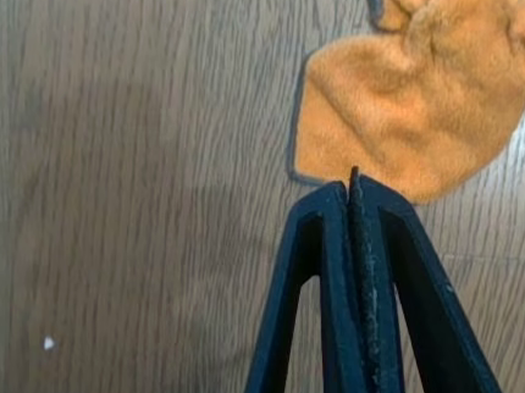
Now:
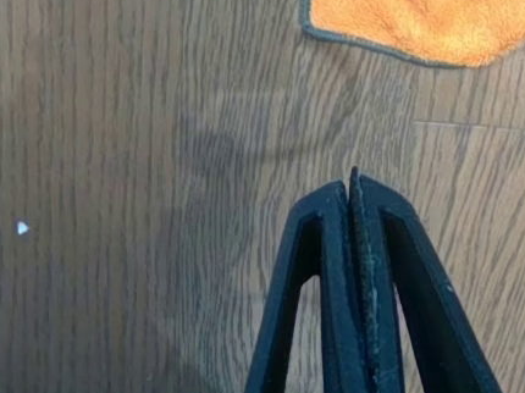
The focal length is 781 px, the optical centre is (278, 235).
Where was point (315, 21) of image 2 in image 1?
[299, 169]
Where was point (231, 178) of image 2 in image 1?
[228, 299]
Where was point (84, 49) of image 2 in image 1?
[115, 192]
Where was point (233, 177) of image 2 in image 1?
[231, 297]
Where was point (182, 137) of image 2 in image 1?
[190, 263]
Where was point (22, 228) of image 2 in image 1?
[48, 344]
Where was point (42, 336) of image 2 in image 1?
out of view
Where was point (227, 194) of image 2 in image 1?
[225, 312]
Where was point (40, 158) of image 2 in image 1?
[70, 281]
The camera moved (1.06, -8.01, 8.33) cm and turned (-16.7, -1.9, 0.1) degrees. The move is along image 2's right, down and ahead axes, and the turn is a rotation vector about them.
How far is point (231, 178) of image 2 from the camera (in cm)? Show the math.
Match in image 1: (228, 299)
Lens distortion: small
Without the rotation = (228, 299) rotated by (16.7, 1.9, -0.1) degrees = (253, 69)
Shift in y = 69 − 178 = -109 px
Pixels from centre = 69 − 235 = -166 px
Depth = (focal length × move down − pixels from centre × move ahead) ÷ shift = (781 × (-8.01) − (-166) × 8.33) ÷ (-109) = (-6255.81 − (-1382.78)) ÷ (-109) = -4873.03 ÷ (-109) = 44.7 cm
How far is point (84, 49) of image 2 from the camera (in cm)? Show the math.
Match in image 1: (115, 192)
Lens distortion: small
Without the rotation = (115, 192) rotated by (16.7, 1.9, -0.1) degrees = (133, -46)
Shift in y = -46 − 49 = -95 px
Pixels from centre = -46 − 235 = -281 px
Depth = (focal length × move down − pixels from centre × move ahead) ÷ shift = (781 × (-8.01) − (-281) × 8.33) ÷ (-95) = (-6255.81 − (-2340.73)) ÷ (-95) = -3915.08 ÷ (-95) = 41.2 cm
